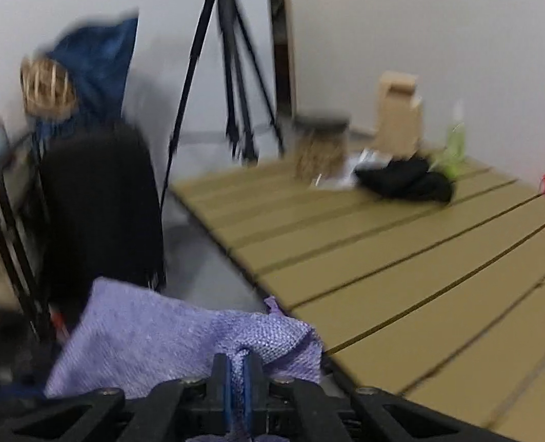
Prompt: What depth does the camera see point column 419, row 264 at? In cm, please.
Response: 37.1 centimetres

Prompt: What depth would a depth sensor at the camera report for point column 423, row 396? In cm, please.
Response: 22.8 centimetres

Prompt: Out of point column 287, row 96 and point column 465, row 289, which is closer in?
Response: point column 465, row 289

